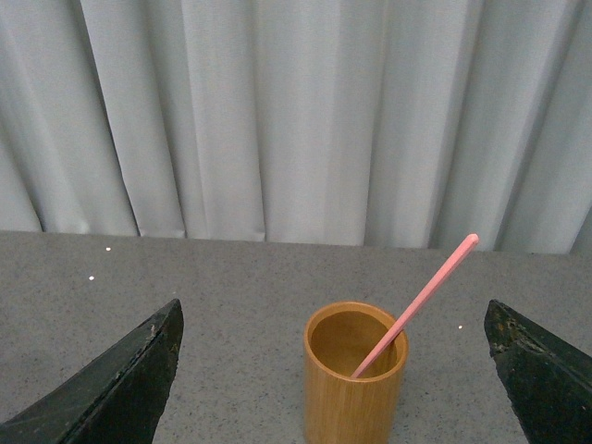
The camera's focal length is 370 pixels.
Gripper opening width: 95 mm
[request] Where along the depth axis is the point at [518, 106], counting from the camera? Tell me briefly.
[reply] Looks like 51.3 centimetres.
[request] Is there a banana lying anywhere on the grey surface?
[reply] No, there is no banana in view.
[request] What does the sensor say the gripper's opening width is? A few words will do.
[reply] It reads 95 mm.
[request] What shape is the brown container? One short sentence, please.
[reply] It is a cylinder with a round open top.
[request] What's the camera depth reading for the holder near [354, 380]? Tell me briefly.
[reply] It's roughly 26.3 centimetres from the lens.
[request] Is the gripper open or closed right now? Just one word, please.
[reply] Open
